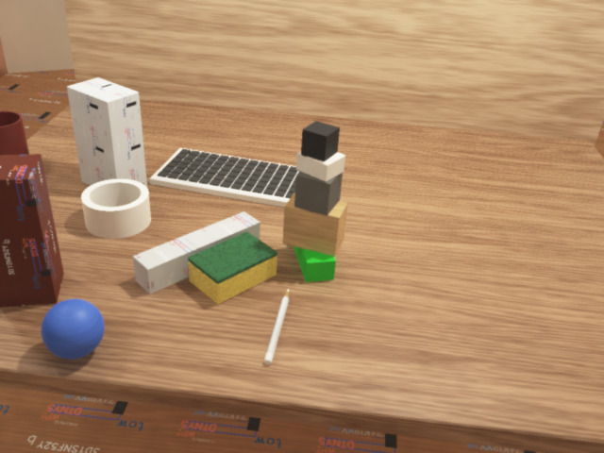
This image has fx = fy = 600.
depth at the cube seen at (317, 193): 78 cm
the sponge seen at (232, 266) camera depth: 78 cm
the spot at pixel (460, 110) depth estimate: 130 cm
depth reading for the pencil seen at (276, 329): 73 cm
